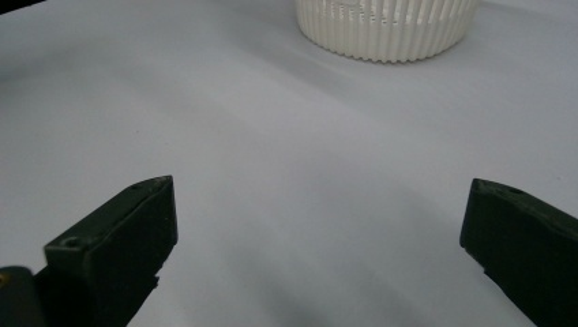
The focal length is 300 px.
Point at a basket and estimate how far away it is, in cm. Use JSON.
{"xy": [386, 26], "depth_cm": 20.6}
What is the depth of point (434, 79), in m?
0.21
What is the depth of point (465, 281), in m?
0.12
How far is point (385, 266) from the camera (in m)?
0.13
